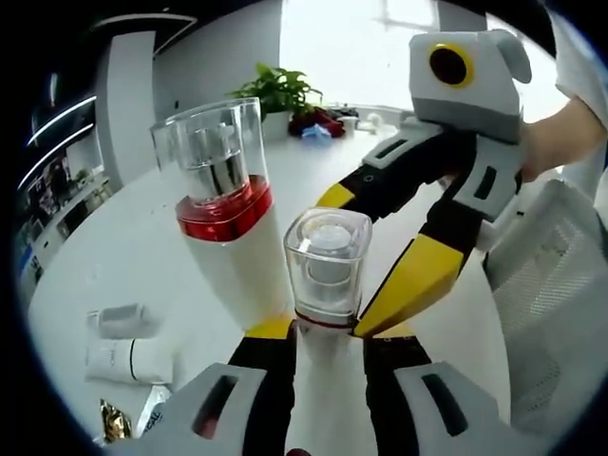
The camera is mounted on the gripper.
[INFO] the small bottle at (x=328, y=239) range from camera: 2.7 inches
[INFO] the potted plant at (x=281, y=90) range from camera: 26.7 inches
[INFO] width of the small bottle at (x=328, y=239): 1.0 inches
